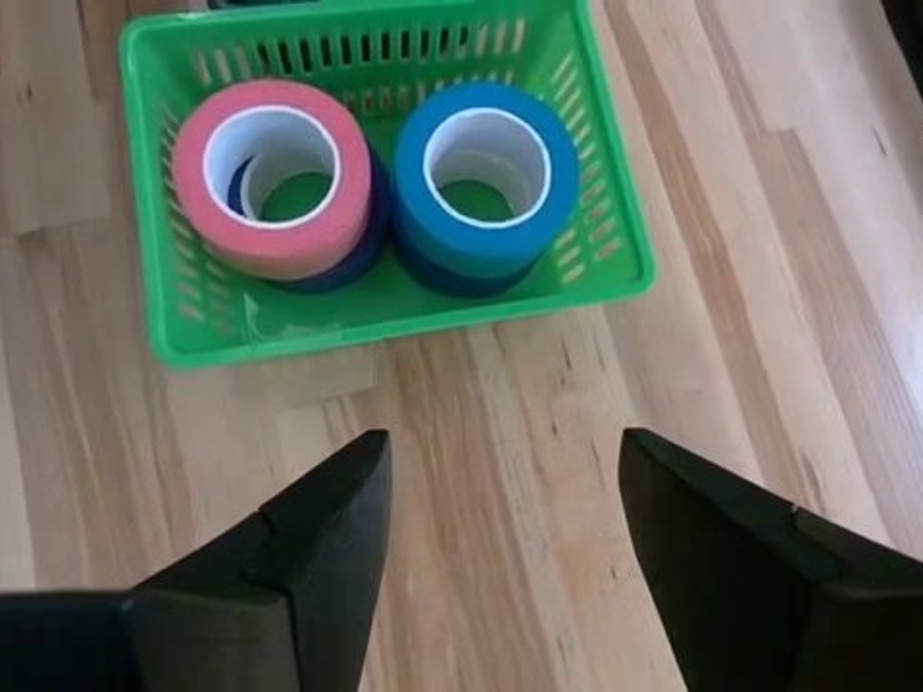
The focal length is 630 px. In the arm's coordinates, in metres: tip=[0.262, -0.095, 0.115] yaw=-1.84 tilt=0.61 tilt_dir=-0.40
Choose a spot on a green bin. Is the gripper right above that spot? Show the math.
Green bin: at (197, 327)
Where the gripper would land: (452, 479)
Error right in the image: about -0.083 m
Error up in the image: about 0.044 m
Image right, in the arm's axes = (cos(yaw), sin(yaw)) = (cos(-1.84), sin(-1.84)) = (-0.266, -0.964)
Image up, in the arm's axes = (-sin(yaw), cos(yaw)) = (0.964, -0.266)
Move = error right * image right + error up * image up = -0.083 * (-0.266, -0.964) + 0.044 * (0.964, -0.266) = (0.064, 0.068) m
New position = tip + move = (0.262, -0.095) + (0.064, 0.068) = (0.326, -0.027) m
Length of the move = sqrt(0.064^2 + 0.068^2) = 0.093 m
Lined up (within 0.02 m)? 0.093 >= 0.02, so no
